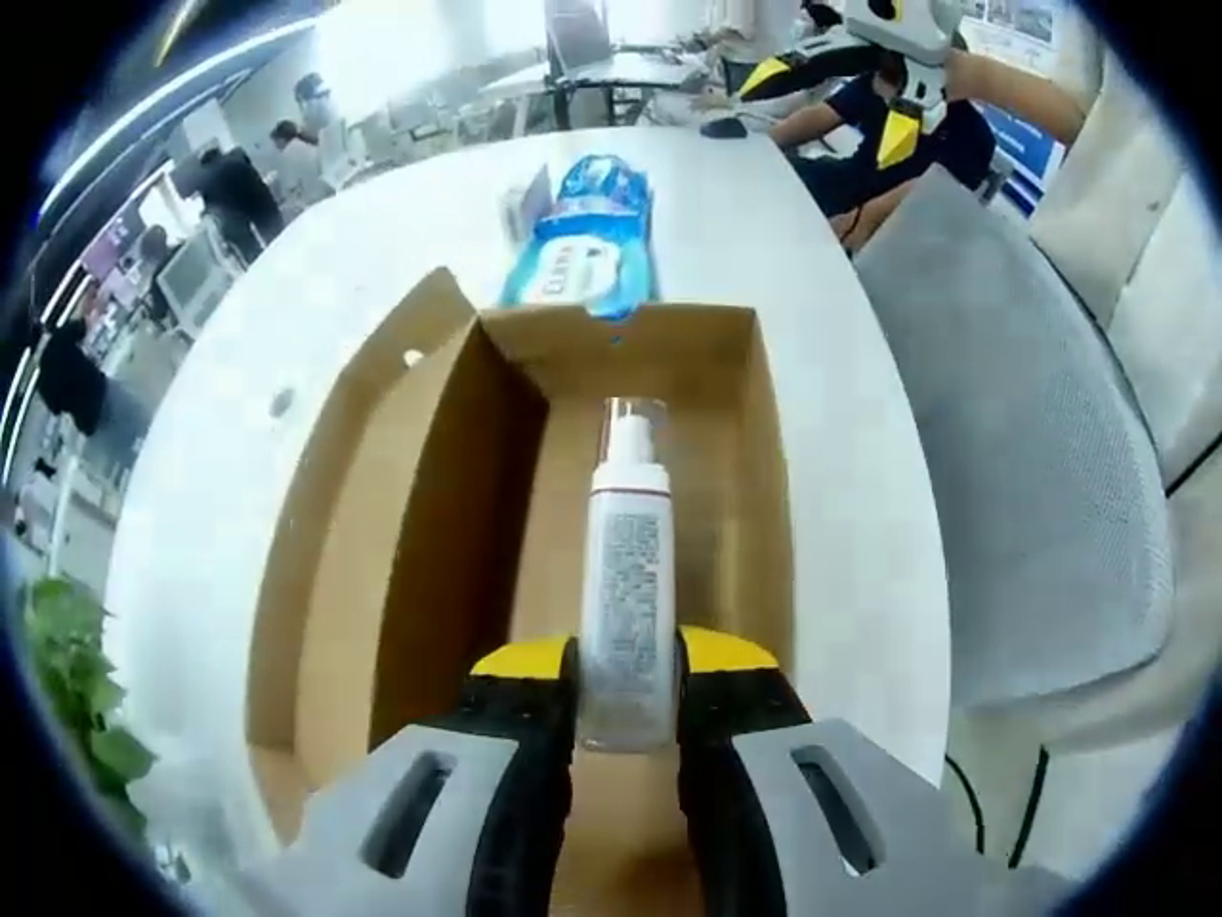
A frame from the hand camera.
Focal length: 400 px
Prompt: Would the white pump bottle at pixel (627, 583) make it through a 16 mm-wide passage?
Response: no

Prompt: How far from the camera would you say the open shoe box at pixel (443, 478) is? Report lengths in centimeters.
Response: Roughly 18 cm.

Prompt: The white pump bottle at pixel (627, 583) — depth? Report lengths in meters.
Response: Roughly 0.11 m from the viewpoint.

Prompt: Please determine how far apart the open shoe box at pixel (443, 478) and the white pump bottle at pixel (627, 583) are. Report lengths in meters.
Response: They're about 0.11 m apart.

